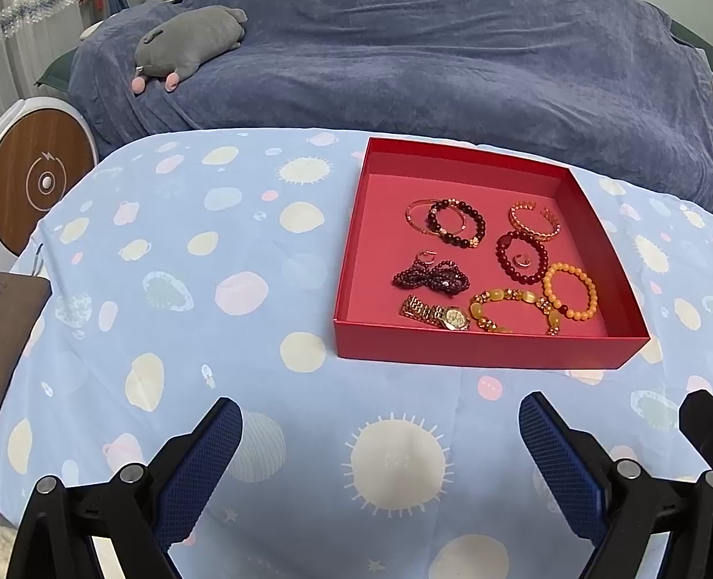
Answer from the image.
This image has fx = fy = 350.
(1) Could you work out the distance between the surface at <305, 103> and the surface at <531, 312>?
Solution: 78.6 cm.
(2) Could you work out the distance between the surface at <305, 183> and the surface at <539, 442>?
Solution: 36.8 cm.
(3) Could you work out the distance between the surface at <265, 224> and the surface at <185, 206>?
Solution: 11.5 cm.
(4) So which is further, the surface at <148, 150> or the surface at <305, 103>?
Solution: The surface at <305, 103>.
